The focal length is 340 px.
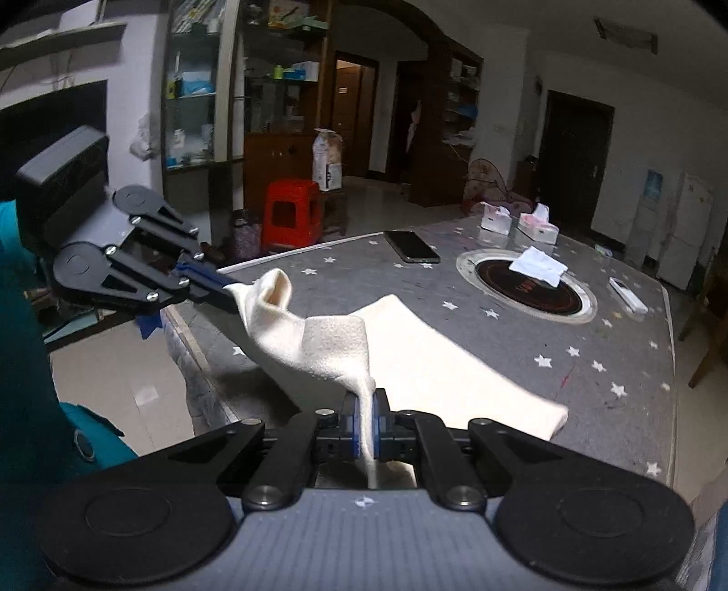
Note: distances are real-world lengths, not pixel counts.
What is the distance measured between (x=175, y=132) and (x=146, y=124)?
1.077 feet

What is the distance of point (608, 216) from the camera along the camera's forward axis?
3685 millimetres

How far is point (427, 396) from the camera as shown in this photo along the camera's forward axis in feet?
1.071

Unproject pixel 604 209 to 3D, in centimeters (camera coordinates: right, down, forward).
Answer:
(337.4, -148.2, 369.3)

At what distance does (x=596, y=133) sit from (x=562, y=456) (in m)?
5.268

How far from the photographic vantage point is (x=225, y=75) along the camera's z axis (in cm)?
134.1

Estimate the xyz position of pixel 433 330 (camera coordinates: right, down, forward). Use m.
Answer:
(0.088, 0.020, 0.421)

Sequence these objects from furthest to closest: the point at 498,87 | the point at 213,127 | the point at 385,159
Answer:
1. the point at 385,159
2. the point at 498,87
3. the point at 213,127

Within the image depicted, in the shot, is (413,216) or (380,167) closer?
(413,216)

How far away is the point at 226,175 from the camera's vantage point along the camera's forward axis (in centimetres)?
173.9

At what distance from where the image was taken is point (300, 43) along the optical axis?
2.036m

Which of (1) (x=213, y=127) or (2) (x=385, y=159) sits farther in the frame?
(2) (x=385, y=159)

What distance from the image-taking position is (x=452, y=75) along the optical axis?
316.5 cm

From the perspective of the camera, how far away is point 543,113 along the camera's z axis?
376.6 cm

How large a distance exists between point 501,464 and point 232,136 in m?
1.990

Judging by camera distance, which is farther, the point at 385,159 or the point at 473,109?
the point at 385,159

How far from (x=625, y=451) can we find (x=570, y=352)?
18.5cm

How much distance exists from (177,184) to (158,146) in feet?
0.867

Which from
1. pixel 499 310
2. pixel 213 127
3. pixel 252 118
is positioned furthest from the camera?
pixel 252 118

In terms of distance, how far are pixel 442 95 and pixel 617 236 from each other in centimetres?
305.2

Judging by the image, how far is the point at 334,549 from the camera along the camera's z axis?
43mm

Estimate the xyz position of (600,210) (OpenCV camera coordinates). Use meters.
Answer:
(3.334, -1.474, 3.737)

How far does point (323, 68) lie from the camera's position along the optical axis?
6.890ft
